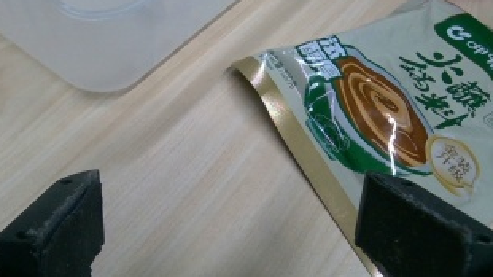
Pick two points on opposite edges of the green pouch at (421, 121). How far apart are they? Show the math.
True size: about 11.0 cm
Edges: (360, 28), (489, 224)
Size in the image = sqrt((489 - 360)^2 + (224 - 28)^2) = 235 px
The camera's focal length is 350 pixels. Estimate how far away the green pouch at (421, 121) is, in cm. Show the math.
Depth = focal length * true size / size in the image = 350 * 11.0 / 235 = 16.4 cm
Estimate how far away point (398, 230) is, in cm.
8.1
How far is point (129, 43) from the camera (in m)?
0.136
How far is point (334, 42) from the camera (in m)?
0.167
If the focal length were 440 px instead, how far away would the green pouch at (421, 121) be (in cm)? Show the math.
Depth = focal length * true size / size in the image = 440 * 11.0 / 235 = 20.6 cm
